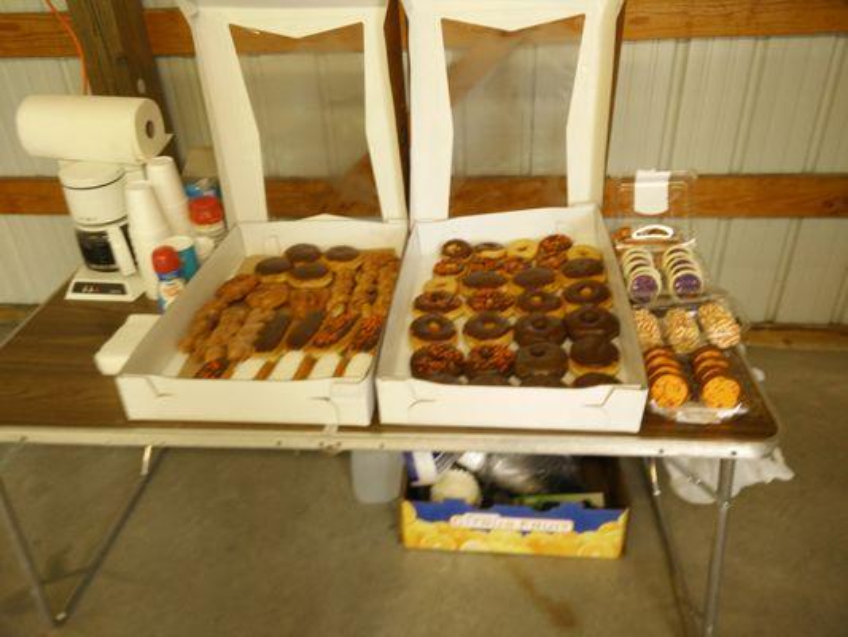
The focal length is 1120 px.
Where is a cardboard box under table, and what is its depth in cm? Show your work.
Location: (525, 521)
Edges: (401, 531), (627, 515)
Apparent size = sqrt((627 - 401)^2 + (531 - 515)^2) = 227 px
Actual size: about 44.2 cm
Depth = focal length * actual size / apparent size = 1120 * 44.2 / 227 = 218.1 cm
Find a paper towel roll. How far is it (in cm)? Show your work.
Location: (91, 128)
Edges: (18, 123), (169, 136)
Apparent size = sqrt((169 - 18)^2 + (136 - 123)^2) = 152 px
Actual size: about 27.9 cm
Depth = focal length * actual size / apparent size = 1120 * 27.9 / 152 = 205.6 cm
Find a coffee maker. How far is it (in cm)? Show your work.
Location: (101, 230)
Edges: (91, 161), (110, 300)
Apparent size = sqrt((110 - 91)^2 + (300 - 161)^2) = 140 px
Actual size: about 25.8 cm
Depth = focal length * actual size / apparent size = 1120 * 25.8 / 140 = 206.4 cm
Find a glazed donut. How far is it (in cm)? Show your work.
Location: (591, 322)
Edges: (565, 322), (618, 324)
Apparent size = sqrt((618 - 565)^2 + (324 - 322)^2) = 53 px
Actual size: about 8.6 cm
Depth = focal length * actual size / apparent size = 1120 * 8.6 / 53 = 181.7 cm
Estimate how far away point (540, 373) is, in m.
1.762
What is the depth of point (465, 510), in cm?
216.2
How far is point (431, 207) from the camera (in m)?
2.088
